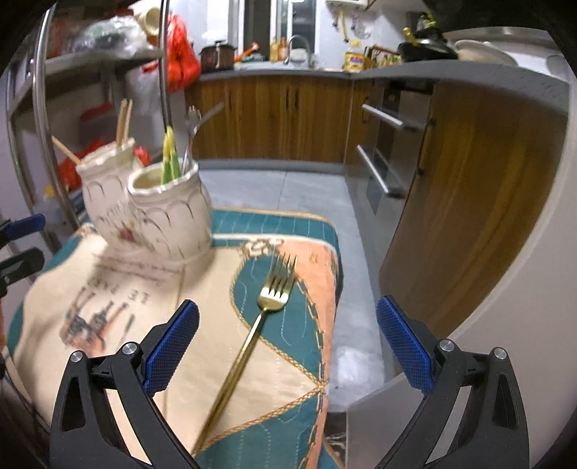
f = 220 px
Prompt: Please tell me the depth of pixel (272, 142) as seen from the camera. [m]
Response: 1.504 metres

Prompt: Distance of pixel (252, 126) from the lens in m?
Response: 1.434 metres

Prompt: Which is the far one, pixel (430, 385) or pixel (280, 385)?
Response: pixel (280, 385)

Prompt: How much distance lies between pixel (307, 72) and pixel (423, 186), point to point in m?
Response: 1.193 metres

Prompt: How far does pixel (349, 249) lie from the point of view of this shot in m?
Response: 1.011 metres

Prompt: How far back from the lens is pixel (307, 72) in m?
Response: 1.145 metres

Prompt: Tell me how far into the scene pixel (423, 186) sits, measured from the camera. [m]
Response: 0.456 metres

